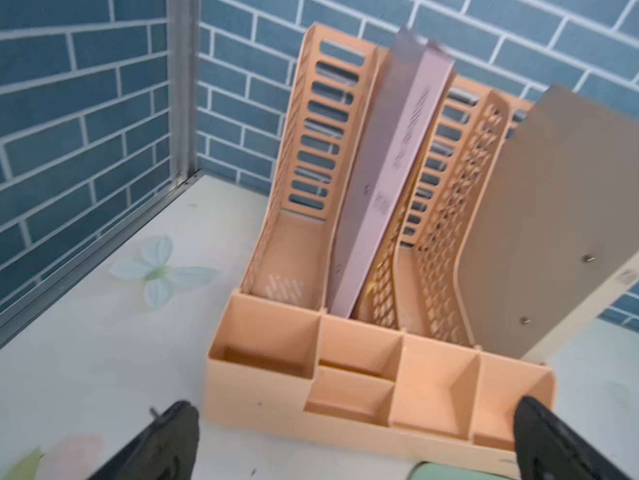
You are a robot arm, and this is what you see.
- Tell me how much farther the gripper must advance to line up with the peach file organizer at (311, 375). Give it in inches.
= 4.7
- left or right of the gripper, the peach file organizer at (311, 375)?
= left
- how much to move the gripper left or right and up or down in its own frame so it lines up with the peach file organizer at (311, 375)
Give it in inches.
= 1.5 to the left, 5.8 down
